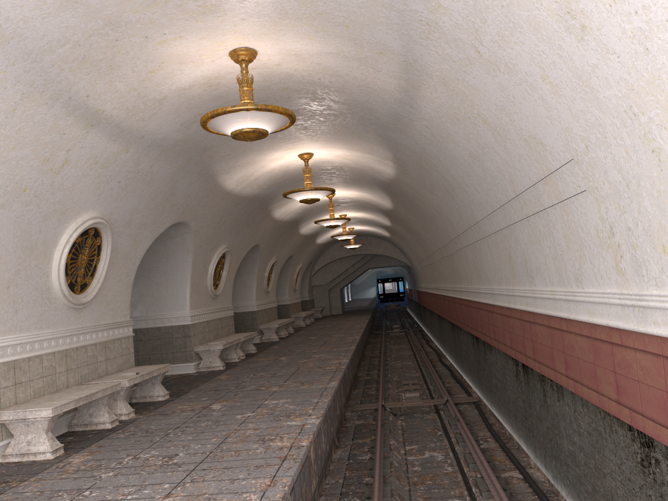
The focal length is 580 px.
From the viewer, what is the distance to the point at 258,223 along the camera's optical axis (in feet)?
48.7

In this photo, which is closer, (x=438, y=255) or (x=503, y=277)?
(x=503, y=277)

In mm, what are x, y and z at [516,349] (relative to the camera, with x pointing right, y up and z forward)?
(2353, -1279, 7439)

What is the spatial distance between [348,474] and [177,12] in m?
5.84

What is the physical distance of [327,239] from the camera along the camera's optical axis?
26.6 metres

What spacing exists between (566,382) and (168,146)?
5.71 meters

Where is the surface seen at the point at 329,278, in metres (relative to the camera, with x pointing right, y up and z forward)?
(-0.26, -1.52, 31.02)

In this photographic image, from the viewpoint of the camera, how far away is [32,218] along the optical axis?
622cm

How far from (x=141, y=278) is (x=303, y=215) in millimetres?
7122

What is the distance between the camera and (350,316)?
94.7 ft

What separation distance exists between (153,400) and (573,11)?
764 centimetres

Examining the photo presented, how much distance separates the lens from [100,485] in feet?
15.5

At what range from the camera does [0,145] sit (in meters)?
5.28

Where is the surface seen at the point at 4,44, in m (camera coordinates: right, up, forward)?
(-2.56, 1.60, 4.49)

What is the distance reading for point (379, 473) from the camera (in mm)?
7188

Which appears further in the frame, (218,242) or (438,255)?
(438,255)

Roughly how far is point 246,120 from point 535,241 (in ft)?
10.3

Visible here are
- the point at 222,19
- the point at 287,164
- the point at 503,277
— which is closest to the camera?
the point at 222,19

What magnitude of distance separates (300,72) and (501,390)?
5940mm

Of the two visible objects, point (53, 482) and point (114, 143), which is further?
point (114, 143)

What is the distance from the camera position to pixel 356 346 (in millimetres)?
14178

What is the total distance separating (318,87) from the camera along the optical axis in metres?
7.24

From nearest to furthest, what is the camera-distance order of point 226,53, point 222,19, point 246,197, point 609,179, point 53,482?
point 609,179 → point 53,482 → point 222,19 → point 226,53 → point 246,197
